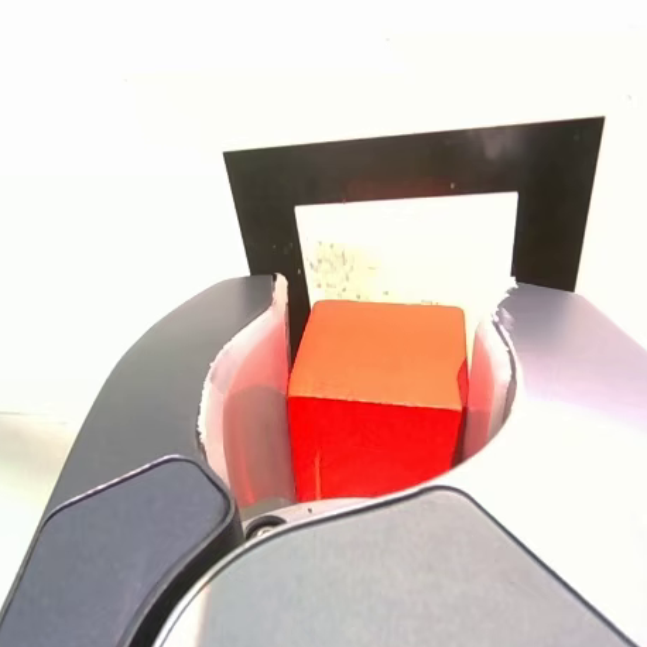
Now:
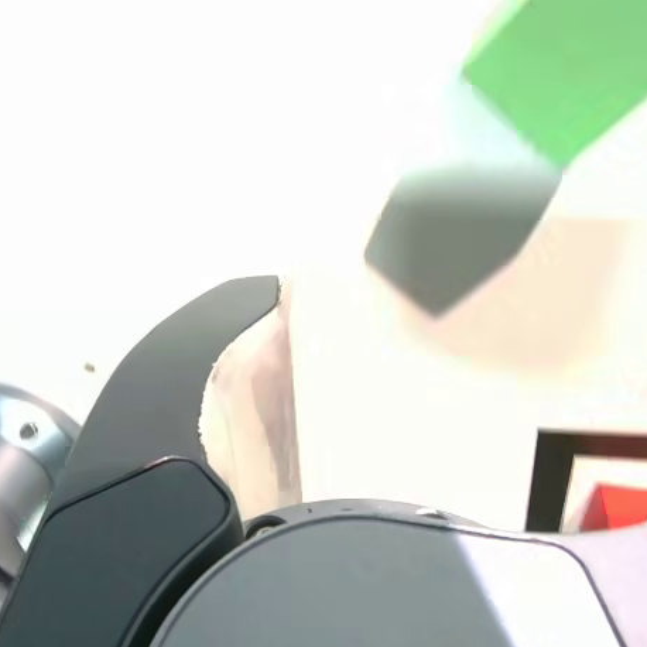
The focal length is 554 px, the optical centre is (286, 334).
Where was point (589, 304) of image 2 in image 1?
out of view
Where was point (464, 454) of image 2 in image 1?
[151, 222]
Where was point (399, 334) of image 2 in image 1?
out of view
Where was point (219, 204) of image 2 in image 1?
out of view
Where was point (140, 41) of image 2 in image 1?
out of view
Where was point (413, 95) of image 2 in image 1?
out of view
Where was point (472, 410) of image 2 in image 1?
[129, 123]
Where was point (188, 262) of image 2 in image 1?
out of view
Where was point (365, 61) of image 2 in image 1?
out of view
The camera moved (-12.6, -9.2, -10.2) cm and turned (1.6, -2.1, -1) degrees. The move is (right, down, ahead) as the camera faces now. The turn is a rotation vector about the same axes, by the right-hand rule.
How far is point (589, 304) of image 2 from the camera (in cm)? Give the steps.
In image 1: out of view, so can't triangulate
Depth by eye ≈ 21.7 cm
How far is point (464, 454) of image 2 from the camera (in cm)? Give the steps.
In image 1: (151, 222)
Lens distortion: small
Without the rotation = (151, 222) rotated by (-1.6, 2.1, 1) degrees = (175, 237)
Parallax in x = 175 - 464 = -289 px
Pixels from centre = 175 - 286 = -111 px
Depth = (focal length · move right - pixels from centre · move ahead) / parallax = (554 · (-12.6) - (-111) · (-10.2)) / (-289) = (-6980.4 - 1132.2) / (-289) = -8112.6 / (-289) = 28.1 cm
